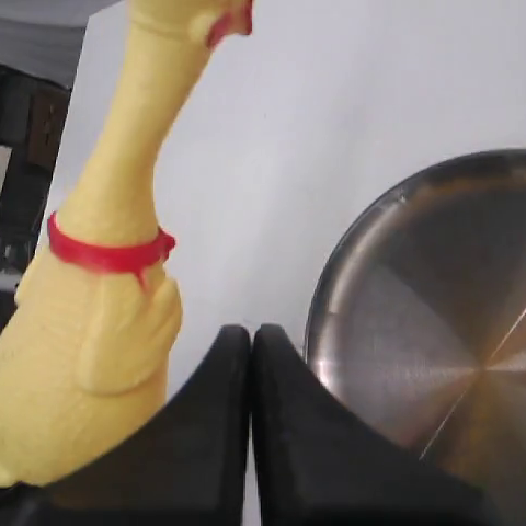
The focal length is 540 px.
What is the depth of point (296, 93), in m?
0.513
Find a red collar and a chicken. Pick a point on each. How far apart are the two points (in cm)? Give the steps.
Red collar: at (101, 260), depth ≈ 25.9 cm
Chicken: at (76, 372), depth ≈ 27.4 cm
Difference across the image ≈ 5.9 cm
Depth difference = 27.4 - 25.9 = 1.5 cm
Straight-line distance = sqrt(difference across the image^2 + depth difference^2) = sqrt(5.9^2 + 1.5^2) = 6.1 cm
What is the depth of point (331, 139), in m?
0.465
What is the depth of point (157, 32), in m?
0.213
